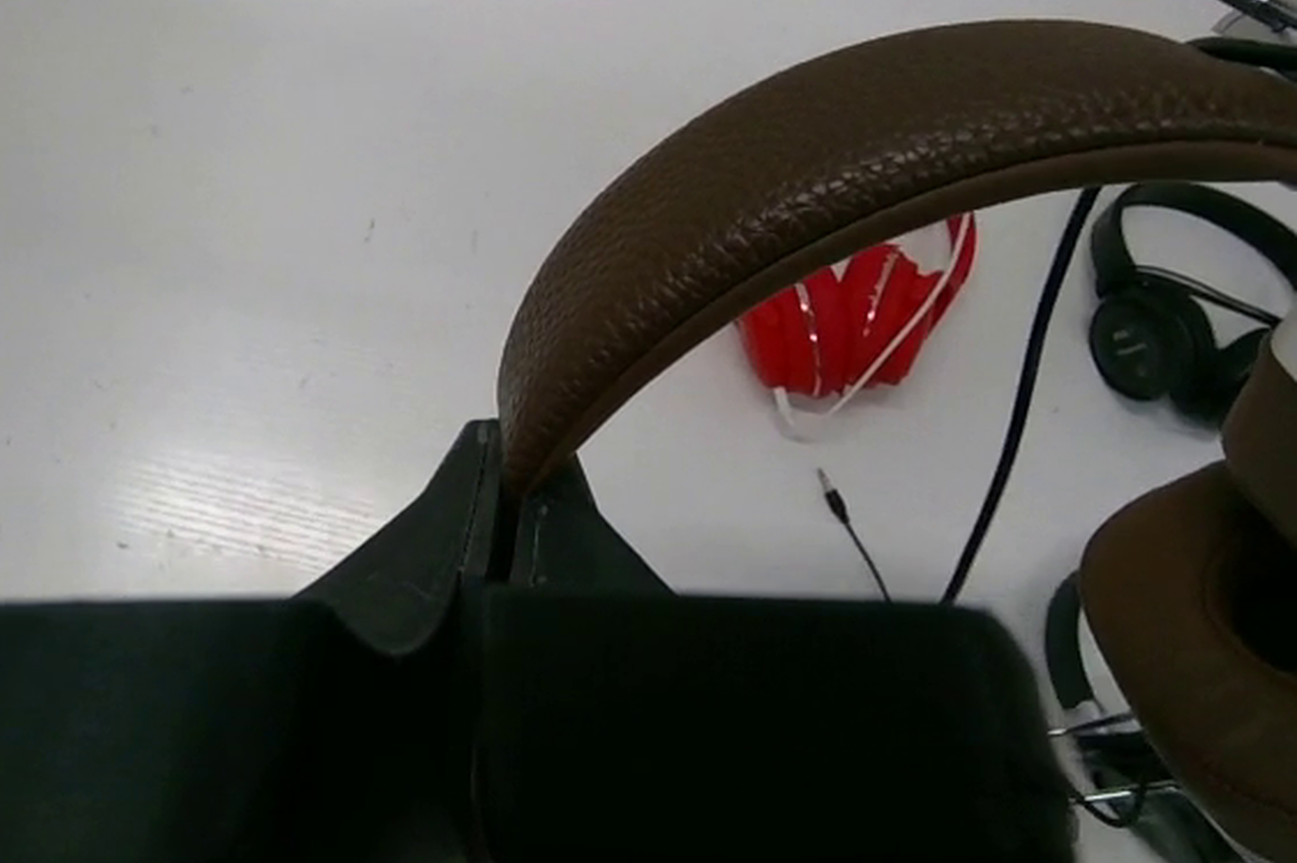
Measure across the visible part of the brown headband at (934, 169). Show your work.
Physical span ~ 8.4 cm
Endpoints: (509, 341), (1209, 59)
Span in the image = sqrt((1209 - 509)**2 + (341 - 59)**2) = 755 px
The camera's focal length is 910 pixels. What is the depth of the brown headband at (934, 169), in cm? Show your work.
Distance = focal length * physical span / span in the image = 910 * 8.4 / 755 = 10.1 cm
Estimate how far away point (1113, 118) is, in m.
0.088
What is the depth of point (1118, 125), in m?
0.088
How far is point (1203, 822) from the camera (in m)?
0.442
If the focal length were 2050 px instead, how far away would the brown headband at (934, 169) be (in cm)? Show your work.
Distance = focal length * physical span / span in the image = 2050 * 8.4 / 755 = 22.8 cm
